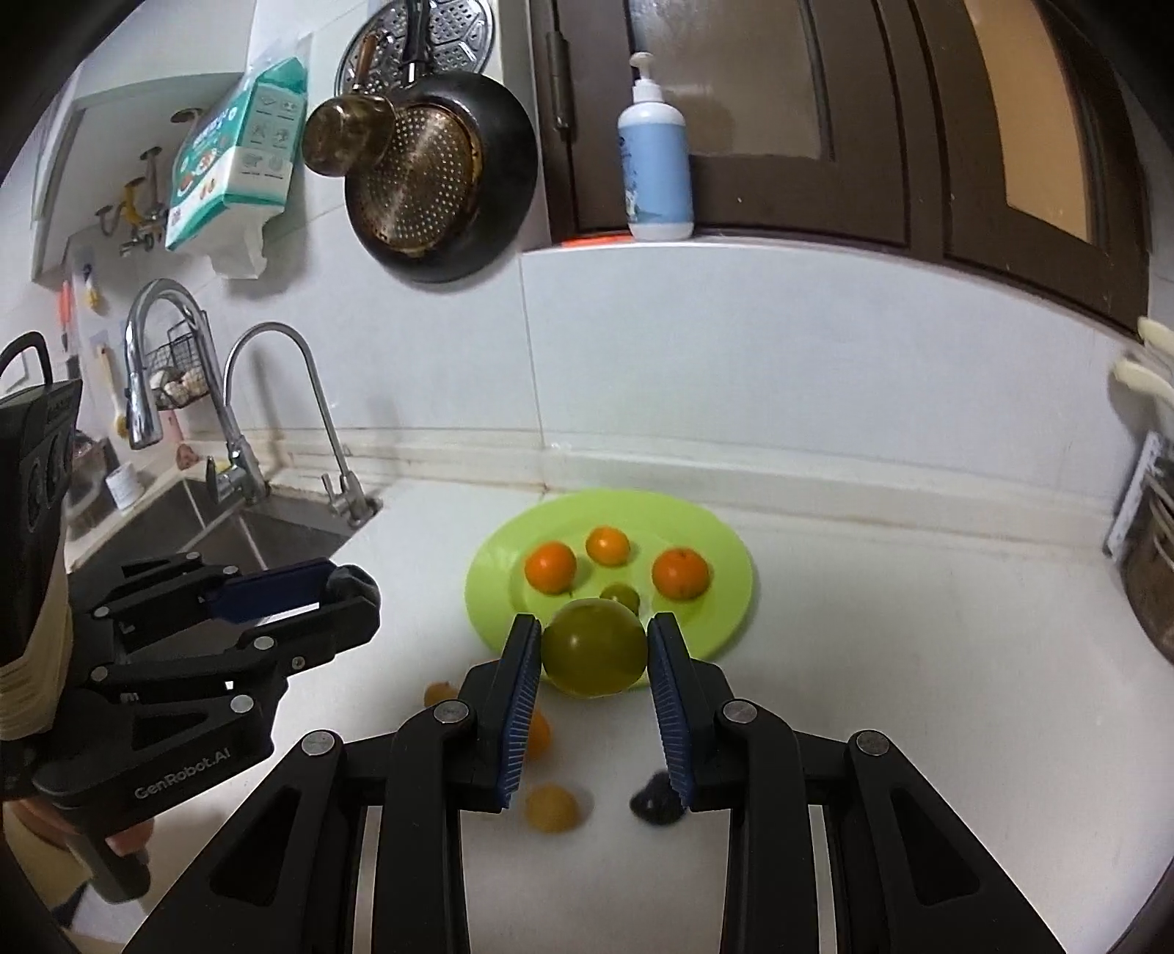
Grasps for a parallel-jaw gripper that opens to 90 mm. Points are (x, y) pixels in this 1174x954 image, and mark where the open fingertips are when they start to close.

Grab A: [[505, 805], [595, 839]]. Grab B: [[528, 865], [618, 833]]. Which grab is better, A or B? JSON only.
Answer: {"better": "A", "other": "misses"}

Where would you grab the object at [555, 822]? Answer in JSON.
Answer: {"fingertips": [[511, 831], [594, 795]]}

